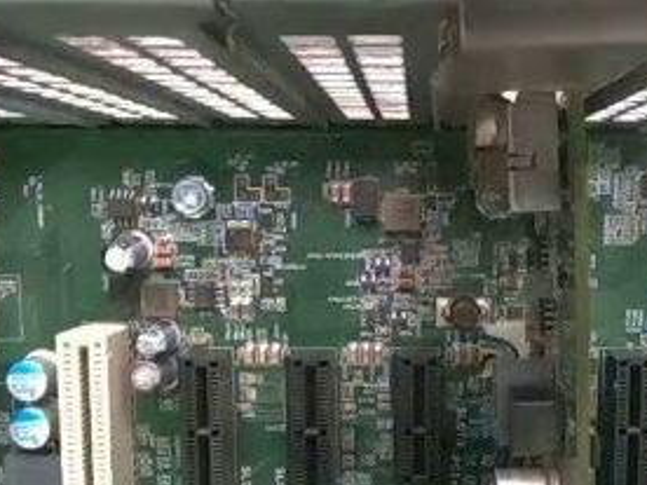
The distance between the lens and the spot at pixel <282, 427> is 18.2 cm.
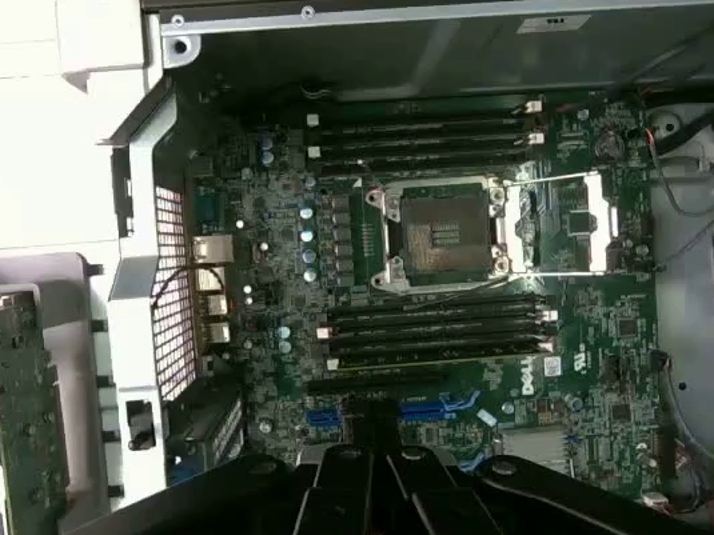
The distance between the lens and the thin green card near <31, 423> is 30.8 cm.
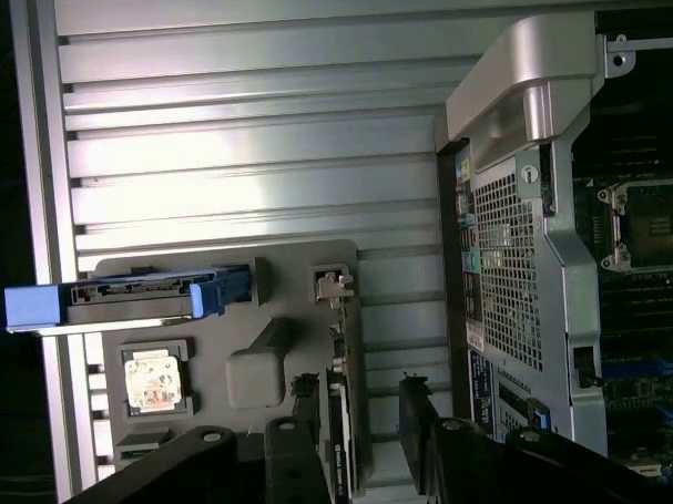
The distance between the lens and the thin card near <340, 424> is 28.9 cm.
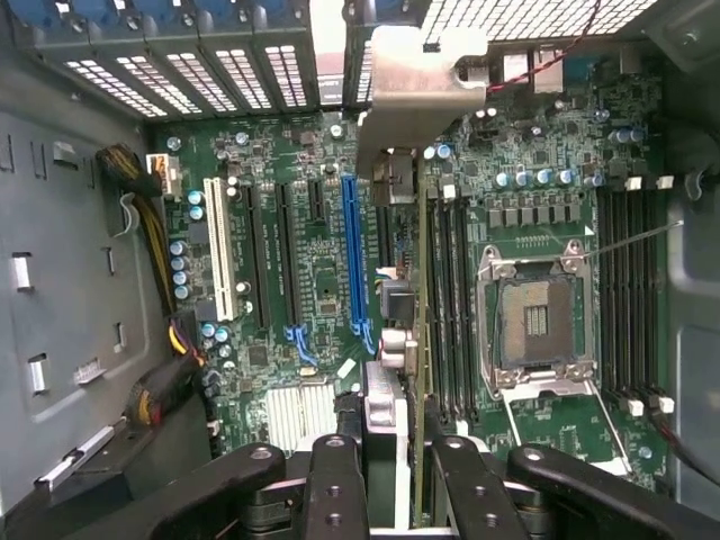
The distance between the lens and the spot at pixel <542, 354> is 28.8 cm.
